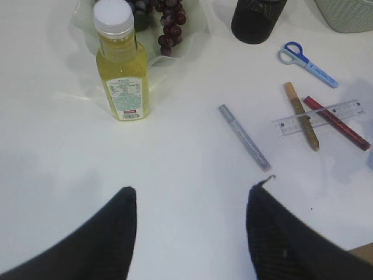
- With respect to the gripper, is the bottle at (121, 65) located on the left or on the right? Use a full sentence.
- Relative to my fingers, the bottle at (121, 65) is on my left.
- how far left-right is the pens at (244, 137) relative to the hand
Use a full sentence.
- The lateral offset of the pens at (244, 137) from the gripper fingertips is 3.5 inches right.
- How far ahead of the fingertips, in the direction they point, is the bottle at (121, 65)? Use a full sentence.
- In the gripper's forward direction, the gap from the tips to the bottle at (121, 65) measures 9.2 inches.
